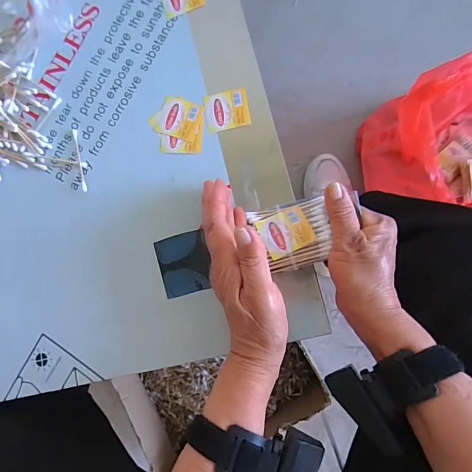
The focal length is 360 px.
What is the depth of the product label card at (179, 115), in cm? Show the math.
Edge pixels: (149, 120), (203, 120)
Real size ≈ 5.6 cm
Size in pixels = 203 - 149 = 54 px
Distance = focal length × real size / size in pixels = 360 × 5.6 / 54 = 37.3 cm
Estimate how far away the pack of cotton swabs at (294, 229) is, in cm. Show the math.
Edge pixels: (248, 224), (325, 206)
Real size ≈ 7.2 cm
Size in pixels = √((325 - 248)² + (224 - 206)²) = 79 px
Distance = focal length × real size / size in pixels = 360 × 7.2 / 79 = 32.8 cm
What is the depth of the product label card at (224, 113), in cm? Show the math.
Edge pixels: (204, 116), (248, 106)
Real size ≈ 4.5 cm
Size in pixels = √((248 - 204)² + (116 - 106)²) = 45 px
Distance = focal length × real size / size in pixels = 360 × 4.5 / 45 = 36.0 cm
